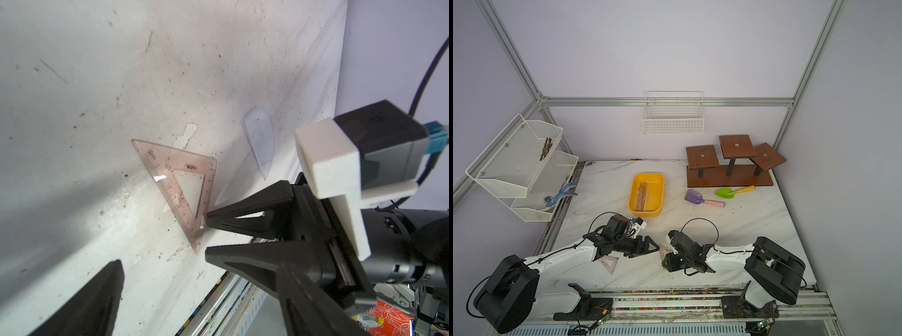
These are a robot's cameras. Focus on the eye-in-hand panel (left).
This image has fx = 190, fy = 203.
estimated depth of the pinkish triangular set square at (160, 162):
13.1 centimeters
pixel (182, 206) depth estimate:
15.7 centimeters
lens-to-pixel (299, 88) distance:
33.5 centimeters
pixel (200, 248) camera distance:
18.6 centimeters
